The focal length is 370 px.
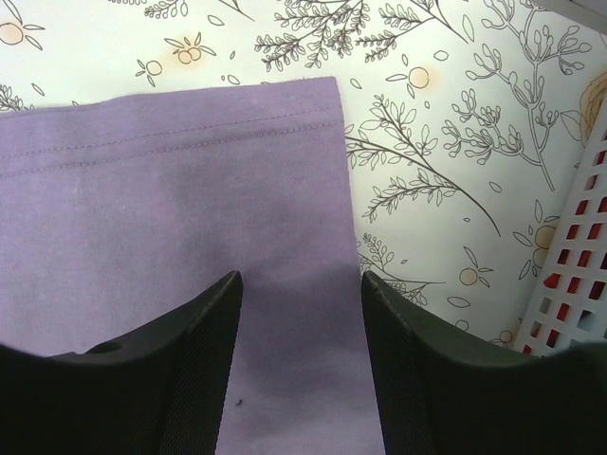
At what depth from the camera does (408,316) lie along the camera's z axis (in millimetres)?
97

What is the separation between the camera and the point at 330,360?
6.39 inches

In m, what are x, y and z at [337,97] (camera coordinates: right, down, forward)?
(0.014, -0.056, 0.153)

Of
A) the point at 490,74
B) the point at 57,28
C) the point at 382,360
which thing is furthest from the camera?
the point at 490,74

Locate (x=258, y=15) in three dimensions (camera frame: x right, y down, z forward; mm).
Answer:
(-18, -86, 147)

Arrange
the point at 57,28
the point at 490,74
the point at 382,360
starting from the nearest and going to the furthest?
the point at 382,360, the point at 57,28, the point at 490,74

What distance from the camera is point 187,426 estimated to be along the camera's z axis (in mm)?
82

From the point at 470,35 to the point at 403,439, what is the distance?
159mm

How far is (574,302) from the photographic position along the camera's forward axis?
130 millimetres

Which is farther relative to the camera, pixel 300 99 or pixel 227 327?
pixel 300 99

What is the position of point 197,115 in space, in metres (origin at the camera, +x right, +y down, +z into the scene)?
(-0.042, -0.046, 0.147)

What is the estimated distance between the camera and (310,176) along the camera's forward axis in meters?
0.155

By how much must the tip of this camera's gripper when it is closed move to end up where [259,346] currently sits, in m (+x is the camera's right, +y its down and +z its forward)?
(-0.017, 0.029, 0.008)

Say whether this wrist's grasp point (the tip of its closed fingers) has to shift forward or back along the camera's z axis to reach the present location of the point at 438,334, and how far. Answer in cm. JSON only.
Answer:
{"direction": "back", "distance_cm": 6.4}

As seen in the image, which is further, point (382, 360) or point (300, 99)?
point (300, 99)

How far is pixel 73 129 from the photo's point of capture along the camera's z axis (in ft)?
0.466

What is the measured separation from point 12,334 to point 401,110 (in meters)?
0.182

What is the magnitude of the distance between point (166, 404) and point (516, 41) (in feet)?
0.624

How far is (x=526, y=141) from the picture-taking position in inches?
6.52

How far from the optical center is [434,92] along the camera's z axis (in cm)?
15.9

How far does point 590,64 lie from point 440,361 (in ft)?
0.581

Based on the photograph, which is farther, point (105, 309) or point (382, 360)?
point (105, 309)

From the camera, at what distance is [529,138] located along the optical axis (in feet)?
0.544

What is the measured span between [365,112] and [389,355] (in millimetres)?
100

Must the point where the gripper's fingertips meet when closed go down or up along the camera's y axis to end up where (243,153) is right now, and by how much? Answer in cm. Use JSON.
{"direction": "up", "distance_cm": 5.1}

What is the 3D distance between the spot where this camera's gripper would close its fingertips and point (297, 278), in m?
0.009

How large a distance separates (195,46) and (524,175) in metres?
0.151
